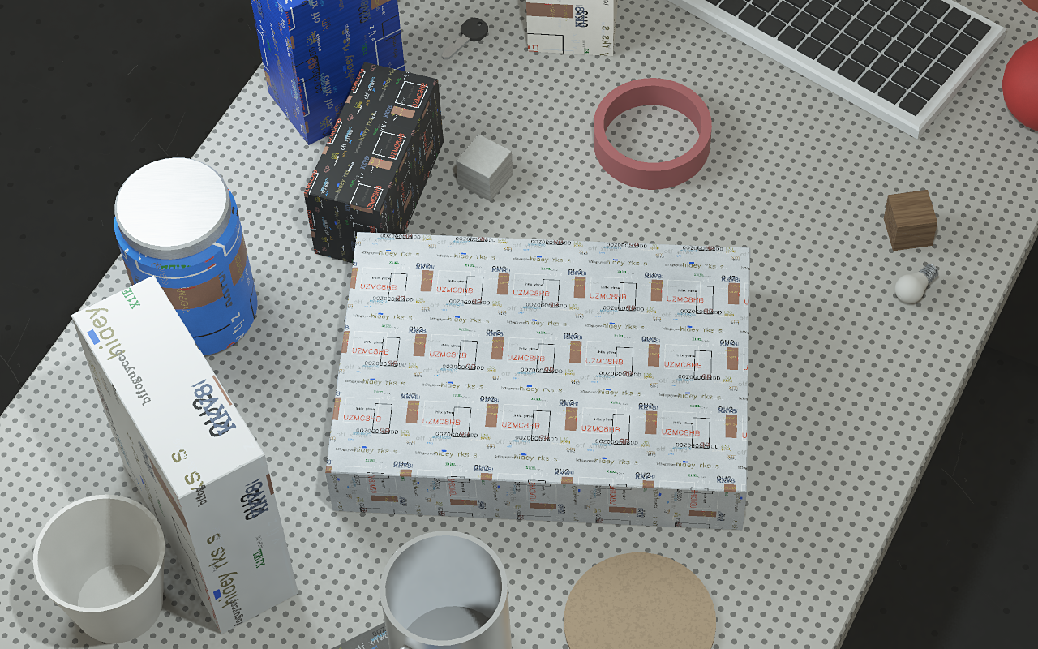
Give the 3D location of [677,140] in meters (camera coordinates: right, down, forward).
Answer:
(0.124, -0.144, 1.767)

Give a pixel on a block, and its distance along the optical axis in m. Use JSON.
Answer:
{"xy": [484, 167], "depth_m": 1.719}

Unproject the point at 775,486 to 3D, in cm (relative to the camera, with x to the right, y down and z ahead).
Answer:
(18.2, 11.5, 159.5)

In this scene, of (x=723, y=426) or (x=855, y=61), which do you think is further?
(x=855, y=61)

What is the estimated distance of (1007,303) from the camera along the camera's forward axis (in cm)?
242.9

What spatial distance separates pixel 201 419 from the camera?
1413 millimetres

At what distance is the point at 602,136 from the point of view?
5.710 feet

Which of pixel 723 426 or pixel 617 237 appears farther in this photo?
pixel 617 237

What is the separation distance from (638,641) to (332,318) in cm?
34.8

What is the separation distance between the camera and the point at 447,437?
5.117 ft

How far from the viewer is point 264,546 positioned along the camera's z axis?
1.484m

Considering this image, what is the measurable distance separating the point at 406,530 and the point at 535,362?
14.9 cm

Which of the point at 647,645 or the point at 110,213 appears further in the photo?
the point at 110,213

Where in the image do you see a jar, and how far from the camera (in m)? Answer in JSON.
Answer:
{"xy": [189, 247], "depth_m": 1.556}

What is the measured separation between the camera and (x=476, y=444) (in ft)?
5.105

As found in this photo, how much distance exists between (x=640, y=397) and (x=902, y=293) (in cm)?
23.0

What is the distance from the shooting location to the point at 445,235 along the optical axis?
1655 millimetres

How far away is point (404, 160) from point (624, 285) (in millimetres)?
192

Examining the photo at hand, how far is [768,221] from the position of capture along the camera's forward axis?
5.648ft
